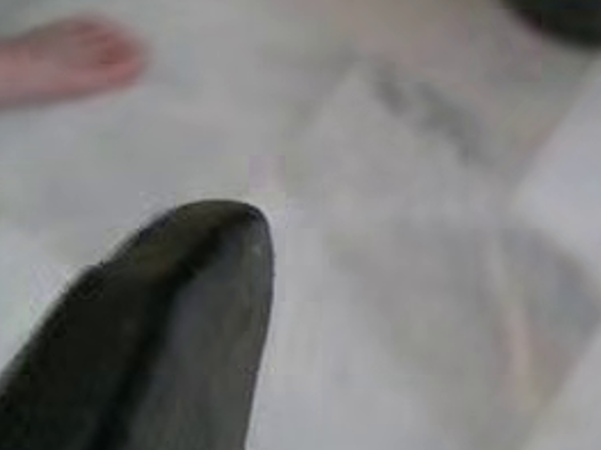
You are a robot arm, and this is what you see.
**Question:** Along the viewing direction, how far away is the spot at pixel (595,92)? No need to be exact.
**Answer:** That's 79 cm.

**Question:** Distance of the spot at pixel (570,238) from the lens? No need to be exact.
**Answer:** Its depth is about 74 cm.

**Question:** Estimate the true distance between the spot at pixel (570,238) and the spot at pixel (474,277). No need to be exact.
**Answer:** roughly 9 cm

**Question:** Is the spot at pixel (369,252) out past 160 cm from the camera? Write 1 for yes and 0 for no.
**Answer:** 0

